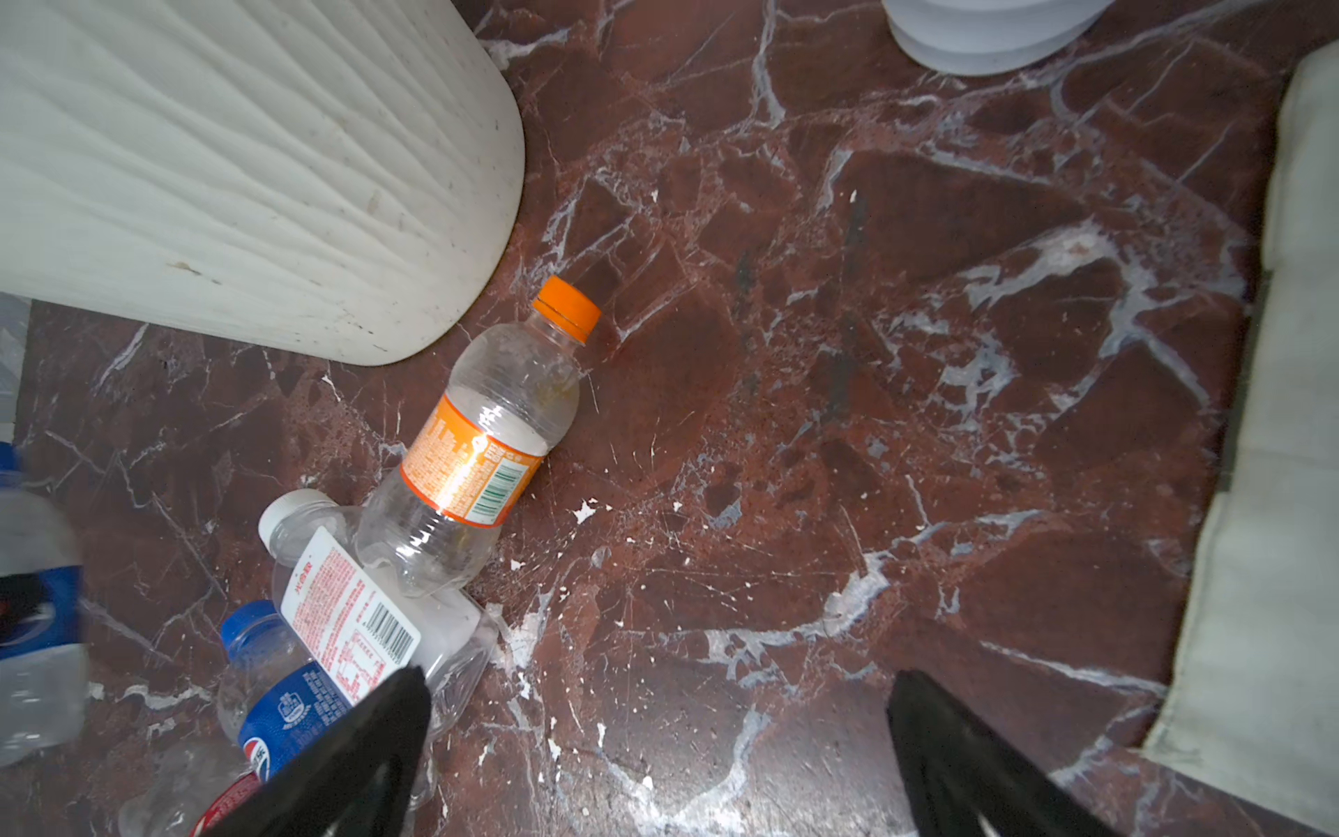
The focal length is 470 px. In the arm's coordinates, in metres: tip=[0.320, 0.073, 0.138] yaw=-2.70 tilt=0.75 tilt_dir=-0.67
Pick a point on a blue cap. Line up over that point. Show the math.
Blue cap: pixel (258, 612)
Going straight down, the gripper lands at: (757, 595)
Offset right in the image ≈ -0.294 m
Offset up in the image ≈ -0.017 m
Image right, in the arm's axes = (cos(yaw), sin(yaw)) = (cos(-2.70), sin(-2.70)) = (-0.904, -0.427)
Image up, in the arm's axes = (-sin(yaw), cos(yaw)) = (0.427, -0.904)
Move = offset right × image right + offset up × image up = -0.294 × (-0.904, -0.427) + (-0.017) × (0.427, -0.904) = (0.259, 0.141) m
Goal = tip + move = (0.320, 0.073) + (0.259, 0.141) = (0.579, 0.214) m
Length of the move = √(0.259² + 0.141²) = 0.295 m
Already lined up (within 0.02 m)? 0.295 ≥ 0.02, so no
